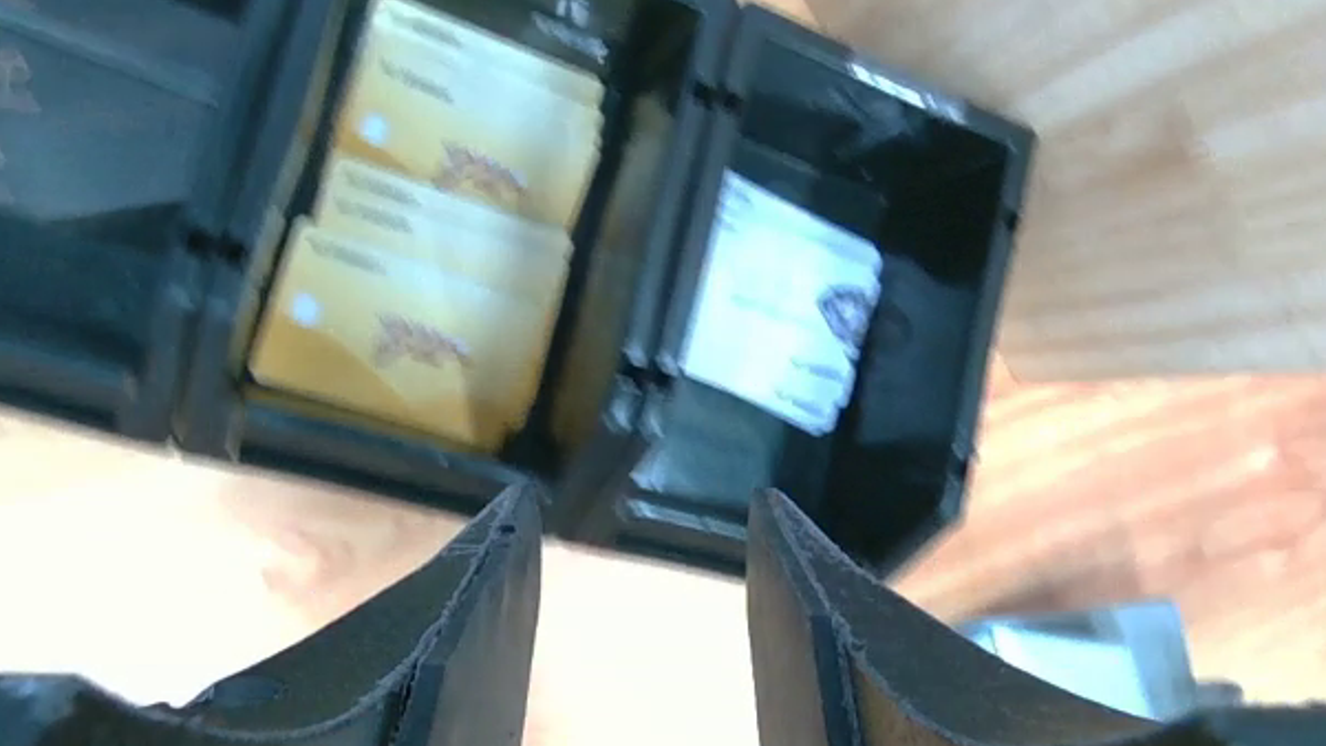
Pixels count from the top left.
Which horizontal direction does the black compartmented tray near (877, 151) take toward the tan VIP credit card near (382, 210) in this image, right or left? Answer: left
Is the tan VIP credit card narrower than a width of 60 millimeters? Answer: yes
